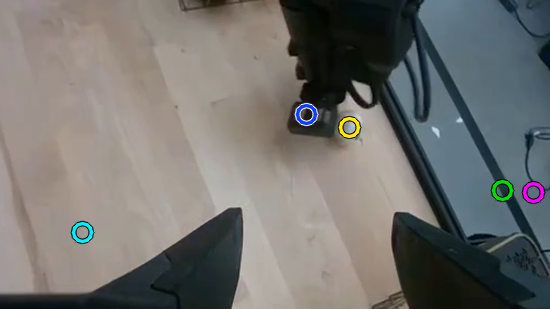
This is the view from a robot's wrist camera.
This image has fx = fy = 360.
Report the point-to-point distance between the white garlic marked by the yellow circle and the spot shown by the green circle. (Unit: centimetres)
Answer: About 155.6 centimeters.
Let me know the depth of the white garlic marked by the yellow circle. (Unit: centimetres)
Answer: About 50.9 centimeters.
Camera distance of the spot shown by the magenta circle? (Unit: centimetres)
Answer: About 173.0 centimeters.
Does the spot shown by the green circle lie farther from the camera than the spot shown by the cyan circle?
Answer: Yes.
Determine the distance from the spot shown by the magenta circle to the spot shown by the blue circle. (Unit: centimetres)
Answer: About 185.4 centimeters.
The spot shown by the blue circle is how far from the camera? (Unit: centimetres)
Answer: About 40.8 centimeters.
